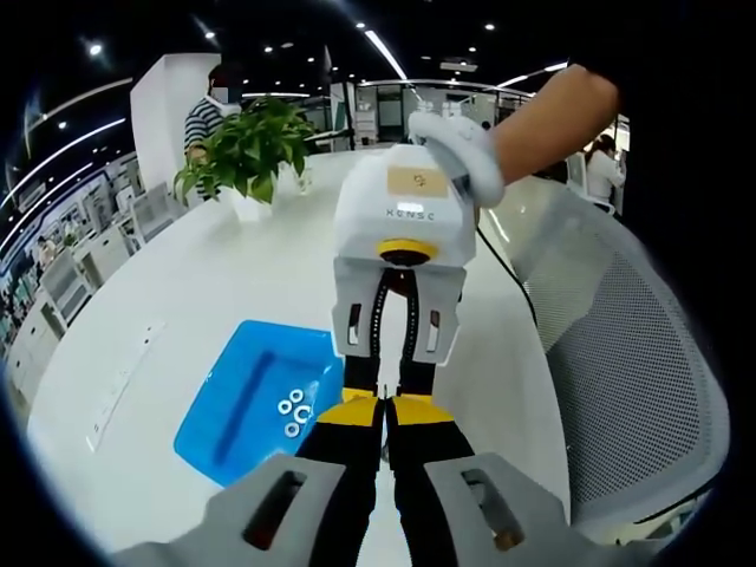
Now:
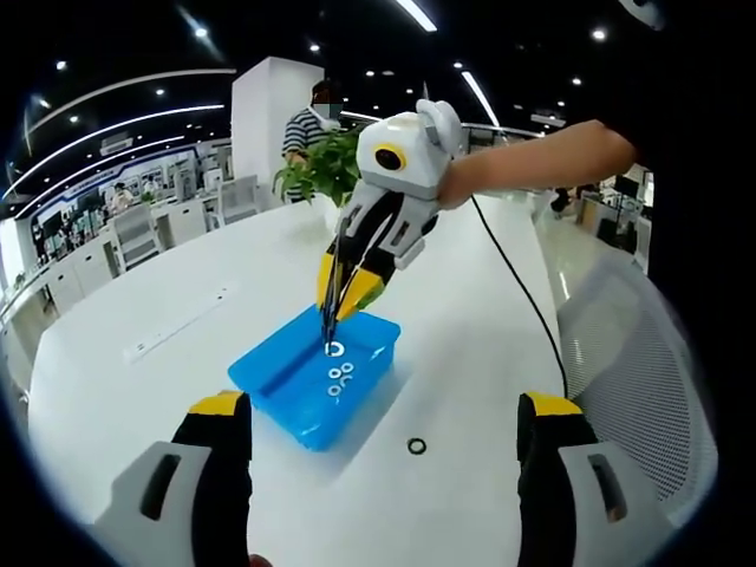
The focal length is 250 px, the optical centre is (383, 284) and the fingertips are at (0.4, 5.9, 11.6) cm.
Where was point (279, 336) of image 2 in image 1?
[216, 374]
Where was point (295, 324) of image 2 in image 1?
[229, 353]
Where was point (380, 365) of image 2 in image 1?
[333, 387]
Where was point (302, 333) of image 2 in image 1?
[240, 364]
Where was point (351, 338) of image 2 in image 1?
[290, 356]
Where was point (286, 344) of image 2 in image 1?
[226, 383]
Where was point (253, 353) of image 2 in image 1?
[195, 407]
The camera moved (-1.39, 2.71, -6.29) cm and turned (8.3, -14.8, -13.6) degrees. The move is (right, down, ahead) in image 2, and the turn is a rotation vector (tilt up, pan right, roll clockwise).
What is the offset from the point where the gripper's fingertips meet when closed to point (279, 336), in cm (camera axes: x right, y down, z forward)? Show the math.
Match in image 1: (216, 374)
Lens distortion: too large to triangulate
Depth by eye ≈ 27.1 cm
Right of the camera ≈ -12.2 cm
Down from the camera ≈ 6.0 cm
From the fingertips = (right, down, depth) - fingertips = (-12.2, 6.0, 27.1) - (0.4, 5.9, 11.6) = (-12.6, 0.1, 15.5) cm
Between the fingers? no
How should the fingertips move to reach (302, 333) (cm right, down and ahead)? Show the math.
Match in image 1: (240, 364)
Lens distortion: too large to triangulate
Depth by eye ≈ 30.4 cm
Right of the camera ≈ -10.3 cm
Down from the camera ≈ 6.3 cm
From the fingertips = (right, down, depth) - fingertips = (-10.3, 6.3, 30.4) - (0.4, 5.9, 11.6) = (-10.7, 0.4, 18.8) cm
Between the fingers? no
